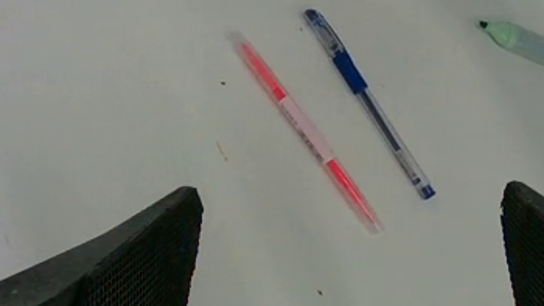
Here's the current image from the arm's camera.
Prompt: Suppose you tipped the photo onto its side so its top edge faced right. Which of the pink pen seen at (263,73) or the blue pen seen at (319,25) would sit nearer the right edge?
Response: the blue pen

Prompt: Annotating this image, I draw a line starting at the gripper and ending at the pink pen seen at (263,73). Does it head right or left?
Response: left

